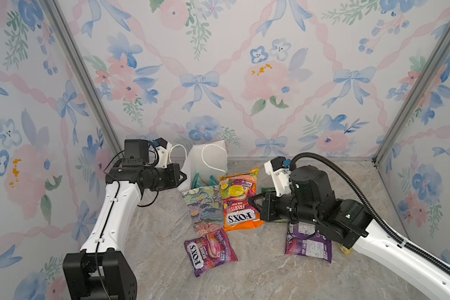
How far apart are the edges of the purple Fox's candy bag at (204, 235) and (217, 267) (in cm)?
12.1
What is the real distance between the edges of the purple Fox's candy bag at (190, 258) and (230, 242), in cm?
14.7
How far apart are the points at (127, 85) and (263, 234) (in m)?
0.748
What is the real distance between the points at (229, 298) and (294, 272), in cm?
23.2
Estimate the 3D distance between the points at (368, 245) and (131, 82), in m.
0.934
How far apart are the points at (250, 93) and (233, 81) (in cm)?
7.6
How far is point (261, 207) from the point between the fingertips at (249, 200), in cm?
4.1
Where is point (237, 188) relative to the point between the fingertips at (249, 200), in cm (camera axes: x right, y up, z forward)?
-3.0, 3.2, 1.7
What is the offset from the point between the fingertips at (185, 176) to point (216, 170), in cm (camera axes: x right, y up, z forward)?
10.2, 1.8, -1.7
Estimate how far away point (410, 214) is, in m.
1.052
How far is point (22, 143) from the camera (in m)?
0.666
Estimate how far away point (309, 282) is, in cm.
88.2
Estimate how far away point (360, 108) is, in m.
1.067
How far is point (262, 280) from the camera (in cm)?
88.4
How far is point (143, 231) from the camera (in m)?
0.995
